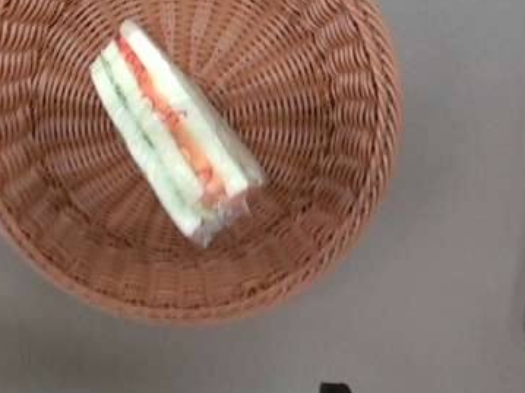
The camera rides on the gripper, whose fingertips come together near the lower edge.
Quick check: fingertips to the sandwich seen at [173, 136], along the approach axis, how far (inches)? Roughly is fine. 7 in forward.
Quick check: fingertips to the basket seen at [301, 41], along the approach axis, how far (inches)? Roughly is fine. 10 in forward.
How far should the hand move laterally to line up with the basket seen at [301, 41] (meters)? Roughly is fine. Looks like 0.09 m to the right.
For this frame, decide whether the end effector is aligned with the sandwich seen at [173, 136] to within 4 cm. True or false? False
